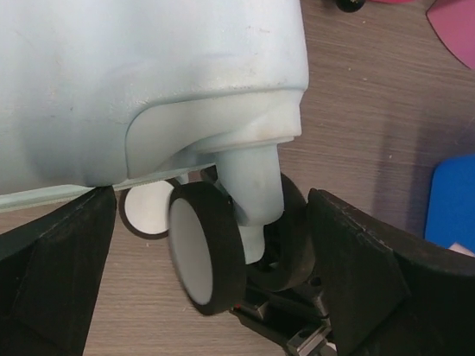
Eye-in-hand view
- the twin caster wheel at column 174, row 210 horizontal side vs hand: left
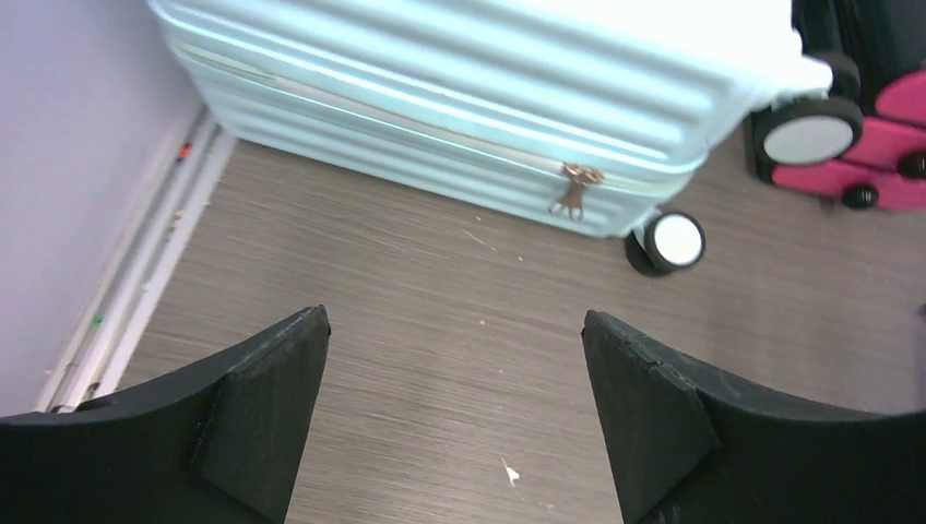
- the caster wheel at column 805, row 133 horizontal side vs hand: right
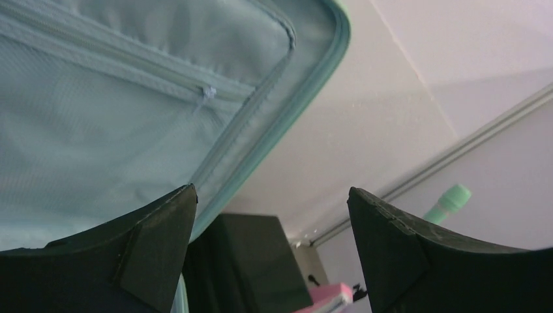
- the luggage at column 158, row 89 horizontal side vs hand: left
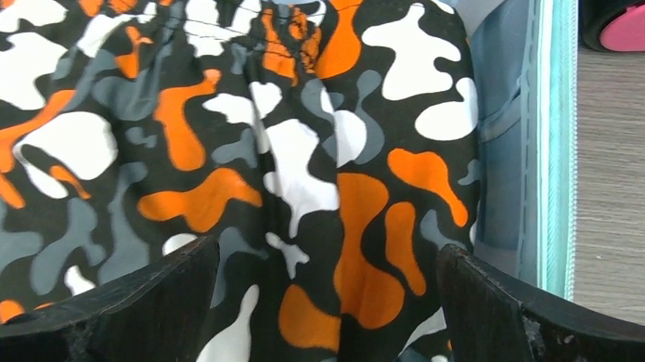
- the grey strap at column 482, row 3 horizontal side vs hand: right
